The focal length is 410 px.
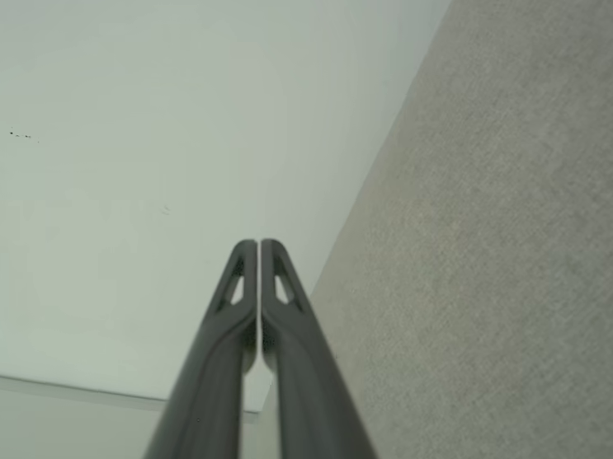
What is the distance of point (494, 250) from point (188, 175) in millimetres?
538

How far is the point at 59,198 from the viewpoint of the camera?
0.672m

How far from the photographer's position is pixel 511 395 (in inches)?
7.88

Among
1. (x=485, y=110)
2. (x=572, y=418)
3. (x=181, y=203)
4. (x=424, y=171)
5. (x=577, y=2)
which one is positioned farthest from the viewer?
(x=181, y=203)

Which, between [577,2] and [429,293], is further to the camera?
[429,293]

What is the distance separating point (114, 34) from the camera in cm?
53.0

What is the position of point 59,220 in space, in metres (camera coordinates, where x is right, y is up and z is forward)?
(-0.460, 0.017, 0.698)

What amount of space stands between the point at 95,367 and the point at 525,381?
39.93 inches

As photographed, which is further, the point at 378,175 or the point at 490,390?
the point at 378,175

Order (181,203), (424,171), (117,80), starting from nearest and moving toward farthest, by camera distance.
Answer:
(424,171), (117,80), (181,203)

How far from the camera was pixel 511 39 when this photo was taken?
0.833 feet

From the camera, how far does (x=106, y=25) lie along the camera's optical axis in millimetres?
522

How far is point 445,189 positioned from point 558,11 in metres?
0.114

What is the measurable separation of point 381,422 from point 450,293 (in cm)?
11.5

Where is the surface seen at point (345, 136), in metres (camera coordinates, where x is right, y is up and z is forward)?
(0.058, 0.146, 0.640)

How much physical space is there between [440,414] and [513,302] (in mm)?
82

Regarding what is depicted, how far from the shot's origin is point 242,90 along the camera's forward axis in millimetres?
587

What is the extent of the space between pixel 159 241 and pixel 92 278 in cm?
18.7

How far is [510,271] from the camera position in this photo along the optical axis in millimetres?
215

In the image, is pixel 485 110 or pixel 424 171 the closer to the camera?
pixel 485 110

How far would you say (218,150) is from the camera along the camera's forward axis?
0.640 meters

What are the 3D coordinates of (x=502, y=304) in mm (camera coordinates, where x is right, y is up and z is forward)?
(98, -38, 215)

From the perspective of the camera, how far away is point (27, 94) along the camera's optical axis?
1.857 ft
